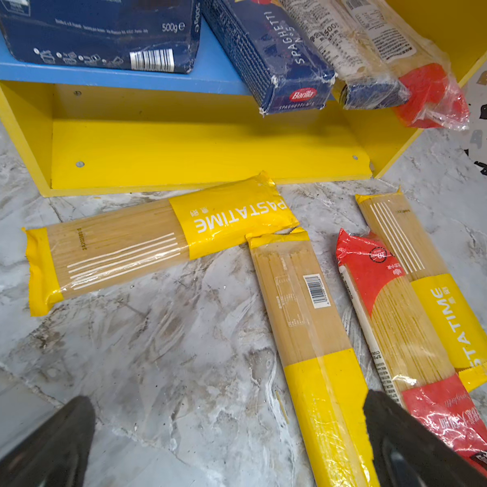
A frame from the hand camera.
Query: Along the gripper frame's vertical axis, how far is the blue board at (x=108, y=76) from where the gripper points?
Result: Up 11.1 centimeters
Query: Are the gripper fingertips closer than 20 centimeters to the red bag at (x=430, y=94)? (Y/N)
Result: N
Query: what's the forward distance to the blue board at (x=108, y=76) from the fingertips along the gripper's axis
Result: About 20.7 centimeters
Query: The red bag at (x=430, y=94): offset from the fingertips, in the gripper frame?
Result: Right 20.9 centimeters / up 10.1 centimeters / forward 25.7 centimeters
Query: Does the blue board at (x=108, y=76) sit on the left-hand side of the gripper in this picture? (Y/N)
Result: Y
